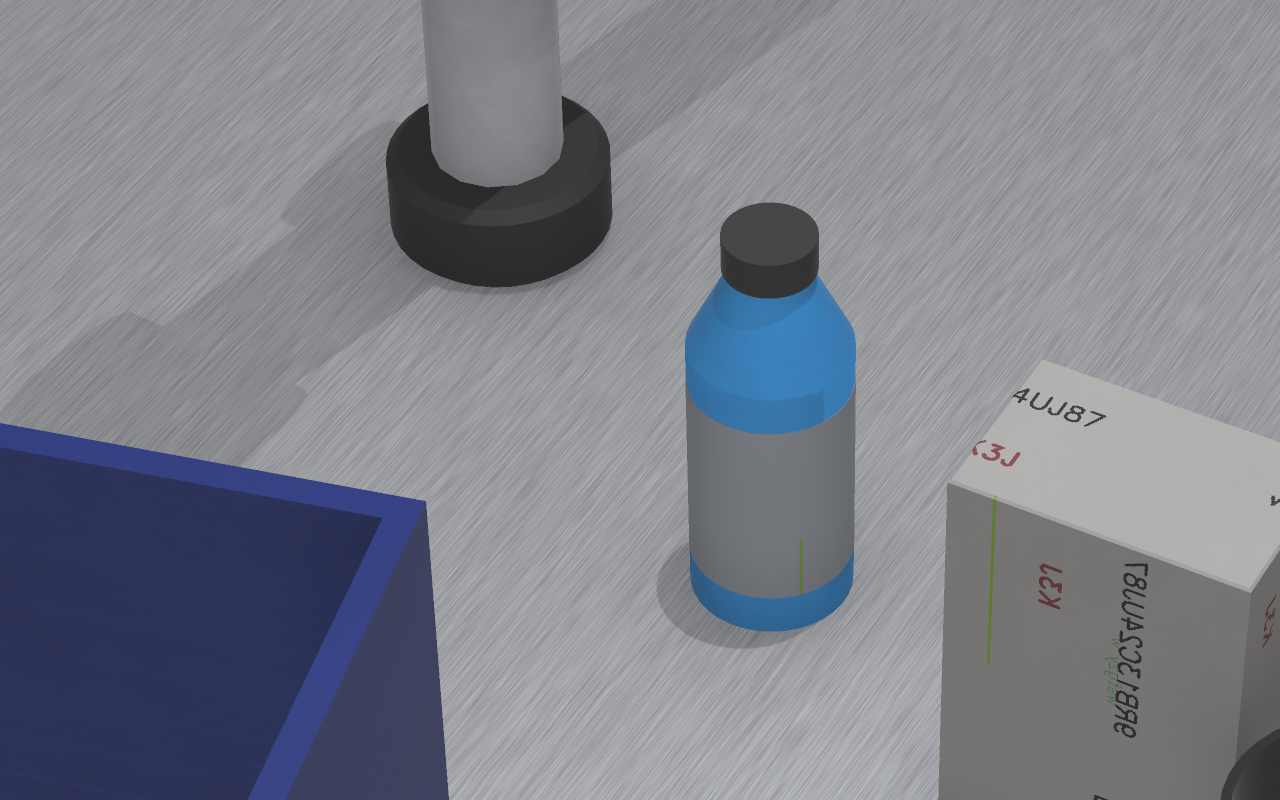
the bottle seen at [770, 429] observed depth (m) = 1.4
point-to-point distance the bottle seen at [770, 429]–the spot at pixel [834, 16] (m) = 0.3
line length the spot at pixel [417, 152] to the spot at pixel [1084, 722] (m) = 0.4
